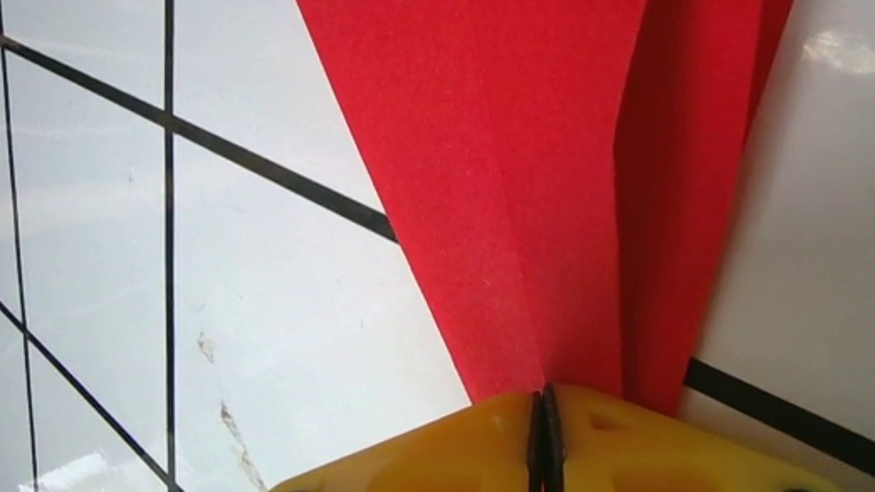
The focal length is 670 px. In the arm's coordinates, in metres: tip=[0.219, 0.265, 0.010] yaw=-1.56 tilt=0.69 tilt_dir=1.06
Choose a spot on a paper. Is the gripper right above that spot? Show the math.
Paper: pixel (502, 22)
Going straight down, the gripper lands at: (557, 418)
Error right in the picture: about -0.004 m
Error up in the picture: about 0.056 m
Picture right, in the arm's axes = (cos(yaw), sin(yaw)) = (cos(-1.56), sin(-1.56)) = (0.011, -1.000)
Picture up, in the arm's axes = (-sin(yaw), cos(yaw)) = (1.000, 0.011)
Move = error right * picture right + error up * picture up = -0.004 * (0.011, -1.000) + 0.056 * (1.000, 0.011) = (0.056, 0.005) m
Target = tip + move = (0.219, 0.265) + (0.056, 0.005) = (0.275, 0.270) m
Distance to move = sqrt(0.056^2 + 0.005^2) = 0.056 m
Lined up (within 0.02 m)? 0.056 >= 0.02, so no
